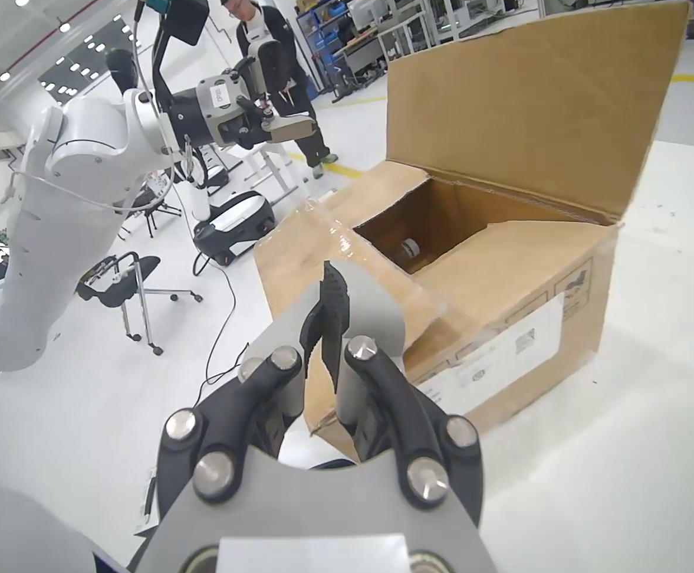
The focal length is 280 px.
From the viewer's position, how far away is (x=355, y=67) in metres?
4.374

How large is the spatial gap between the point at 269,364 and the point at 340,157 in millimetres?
2820

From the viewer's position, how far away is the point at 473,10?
3851mm

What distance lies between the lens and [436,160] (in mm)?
315

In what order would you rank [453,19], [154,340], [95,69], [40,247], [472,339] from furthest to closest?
1. [95,69]
2. [453,19]
3. [154,340]
4. [40,247]
5. [472,339]

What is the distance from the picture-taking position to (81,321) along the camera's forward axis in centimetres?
284.9

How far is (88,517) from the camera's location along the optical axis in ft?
3.738

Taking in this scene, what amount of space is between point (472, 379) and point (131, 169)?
0.380 metres

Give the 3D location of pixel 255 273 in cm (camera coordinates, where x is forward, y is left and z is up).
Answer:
(188.6, 64.1, 7.9)

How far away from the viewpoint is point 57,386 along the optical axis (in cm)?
210.7

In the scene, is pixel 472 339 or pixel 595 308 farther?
pixel 595 308

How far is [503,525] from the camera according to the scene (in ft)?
0.722

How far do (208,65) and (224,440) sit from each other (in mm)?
7593

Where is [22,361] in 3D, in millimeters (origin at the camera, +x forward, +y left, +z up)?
(334, 447, -104)

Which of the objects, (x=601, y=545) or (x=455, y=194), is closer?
(x=601, y=545)

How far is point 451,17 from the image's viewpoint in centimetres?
371.2

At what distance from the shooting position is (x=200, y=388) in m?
1.382

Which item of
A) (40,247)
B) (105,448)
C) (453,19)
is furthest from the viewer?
(453,19)

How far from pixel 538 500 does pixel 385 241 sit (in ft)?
1.111

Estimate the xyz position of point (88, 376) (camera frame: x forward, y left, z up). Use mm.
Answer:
(2017, 2039, -713)

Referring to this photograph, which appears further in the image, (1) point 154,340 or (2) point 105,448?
(1) point 154,340

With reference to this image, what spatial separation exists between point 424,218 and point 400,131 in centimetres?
11.8

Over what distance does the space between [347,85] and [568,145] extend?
17.735ft
